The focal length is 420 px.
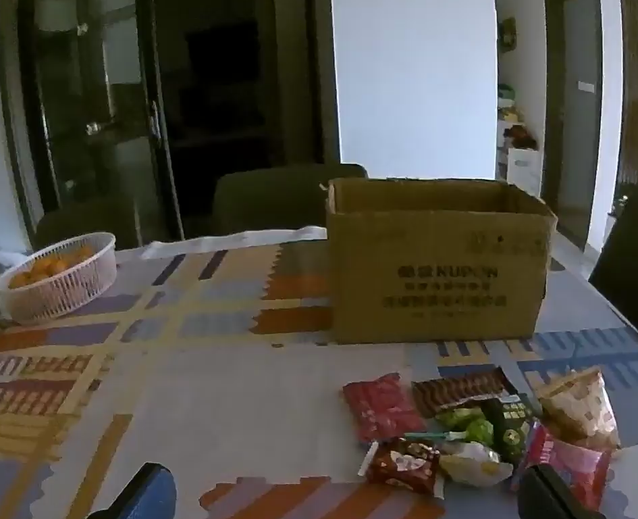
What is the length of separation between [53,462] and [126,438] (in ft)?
0.280

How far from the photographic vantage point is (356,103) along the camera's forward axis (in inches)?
58.17

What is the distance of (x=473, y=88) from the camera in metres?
1.420

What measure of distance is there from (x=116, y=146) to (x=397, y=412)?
1.835 m

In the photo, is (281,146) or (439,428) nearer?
(439,428)

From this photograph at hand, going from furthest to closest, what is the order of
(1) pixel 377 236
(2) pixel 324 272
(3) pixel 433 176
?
(3) pixel 433 176
(2) pixel 324 272
(1) pixel 377 236

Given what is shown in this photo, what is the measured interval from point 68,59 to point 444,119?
1.697m

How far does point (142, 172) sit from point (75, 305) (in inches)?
50.41

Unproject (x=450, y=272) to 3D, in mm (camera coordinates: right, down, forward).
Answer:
(132, 10, 404)

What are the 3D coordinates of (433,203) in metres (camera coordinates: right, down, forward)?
(0.145, -0.075, 0.519)

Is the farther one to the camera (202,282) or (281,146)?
(281,146)

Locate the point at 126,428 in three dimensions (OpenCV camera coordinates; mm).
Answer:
(-192, 155, 350)

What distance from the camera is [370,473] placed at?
10.65 inches

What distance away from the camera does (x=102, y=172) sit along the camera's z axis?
5.791 feet

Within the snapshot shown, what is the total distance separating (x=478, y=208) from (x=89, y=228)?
907 millimetres

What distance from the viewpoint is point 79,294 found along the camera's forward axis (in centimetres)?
62.4

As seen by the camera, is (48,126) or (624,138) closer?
(48,126)

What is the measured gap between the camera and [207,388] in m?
0.400

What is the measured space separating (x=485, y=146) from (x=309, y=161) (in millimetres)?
711

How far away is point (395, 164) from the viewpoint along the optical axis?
5.105 feet

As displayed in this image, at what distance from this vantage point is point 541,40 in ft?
9.692

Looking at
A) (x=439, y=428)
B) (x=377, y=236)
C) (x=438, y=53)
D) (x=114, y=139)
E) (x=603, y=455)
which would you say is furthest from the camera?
(x=114, y=139)

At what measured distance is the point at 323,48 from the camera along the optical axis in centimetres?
140.2
